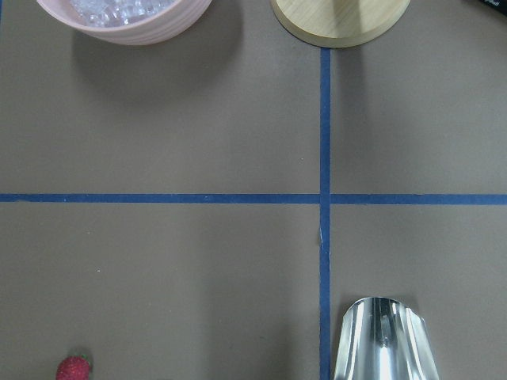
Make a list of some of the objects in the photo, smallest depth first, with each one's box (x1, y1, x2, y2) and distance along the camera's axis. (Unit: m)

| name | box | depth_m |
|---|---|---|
| shiny metal cup | [334, 298, 439, 380] | 0.331 |
| pink bowl | [37, 0, 212, 45] | 0.342 |
| round wooden board | [271, 0, 410, 48] | 0.370 |

